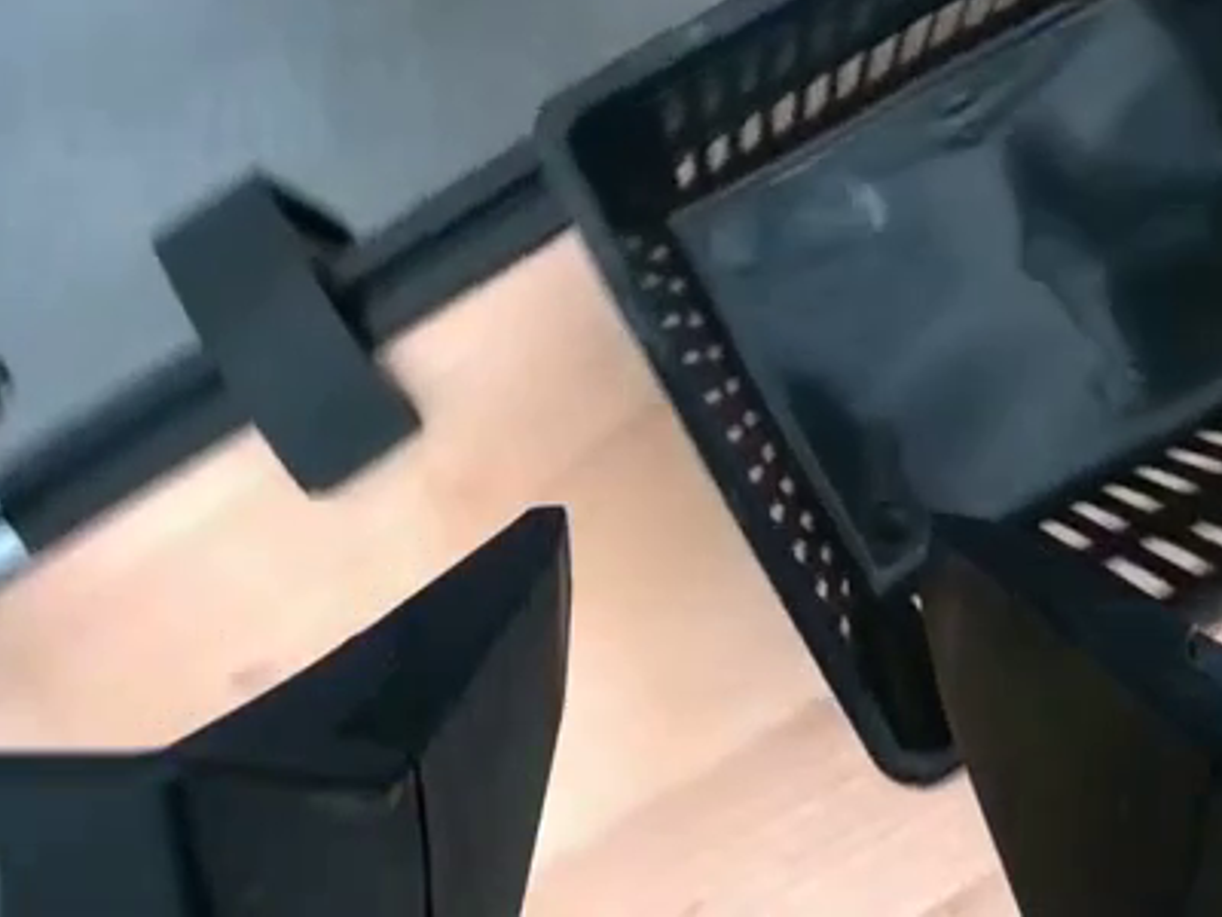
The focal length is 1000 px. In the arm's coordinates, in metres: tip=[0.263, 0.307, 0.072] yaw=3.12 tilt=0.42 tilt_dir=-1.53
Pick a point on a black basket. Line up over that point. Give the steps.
Black basket: pixel (1183, 111)
Where the gripper would land: (745, 513)
Gap right in the picture: about 0.091 m
Gap up in the picture: about 0.077 m
Picture right, in the arm's axes = (cos(yaw), sin(yaw)) = (cos(3.12), sin(3.12)) = (-1.000, 0.022)
Picture up, in the arm's axes = (-sin(yaw), cos(yaw)) = (-0.022, -1.000)
Move = gap right * picture right + gap up * picture up = 0.091 * (-1.000, 0.022) + 0.077 * (-0.022, -1.000) = (-0.093, -0.075) m
Target = tip + move = (0.263, 0.307) + (-0.093, -0.075) = (0.170, 0.232) m
Length of the move = sqrt((-0.093)^2 + (-0.075)^2) = 0.119 m
Lined up before moving (within 0.02 m)? 0.119 >= 0.02, so no
